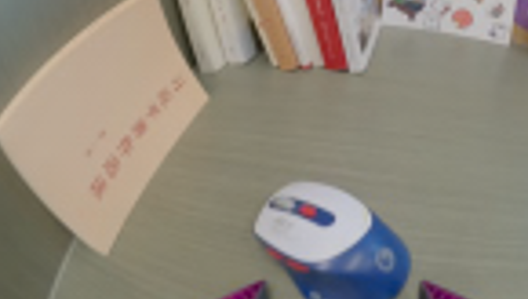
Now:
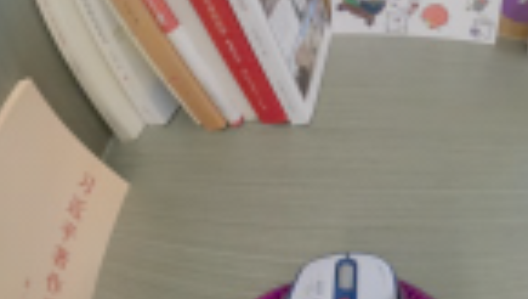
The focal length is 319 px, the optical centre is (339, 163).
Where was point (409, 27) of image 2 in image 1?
[441, 25]
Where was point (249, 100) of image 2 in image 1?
[321, 47]
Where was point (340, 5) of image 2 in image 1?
[390, 2]
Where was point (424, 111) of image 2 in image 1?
[448, 76]
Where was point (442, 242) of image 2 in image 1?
[458, 151]
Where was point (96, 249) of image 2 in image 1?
[170, 135]
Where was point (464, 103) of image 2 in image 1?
[479, 76]
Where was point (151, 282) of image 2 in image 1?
[220, 159]
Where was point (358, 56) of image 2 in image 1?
[401, 40]
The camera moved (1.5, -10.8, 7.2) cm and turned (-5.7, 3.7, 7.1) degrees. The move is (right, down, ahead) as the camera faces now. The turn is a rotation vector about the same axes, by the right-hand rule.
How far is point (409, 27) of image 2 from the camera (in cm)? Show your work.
In image 1: (441, 25)
Lens distortion: too large to triangulate
Depth ≈ 35.6 cm
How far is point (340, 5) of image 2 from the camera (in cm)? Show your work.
In image 1: (390, 2)
Lens distortion: too large to triangulate
Depth ≈ 34.5 cm
